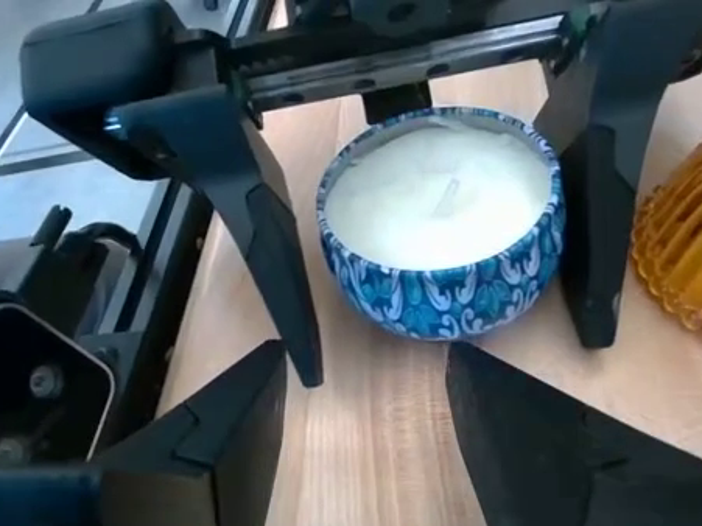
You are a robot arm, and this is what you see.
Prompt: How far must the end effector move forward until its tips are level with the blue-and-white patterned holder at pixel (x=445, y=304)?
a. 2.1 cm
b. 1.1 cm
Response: b. 1.1 cm

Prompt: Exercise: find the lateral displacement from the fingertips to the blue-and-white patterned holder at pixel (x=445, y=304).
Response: right 1.7 cm

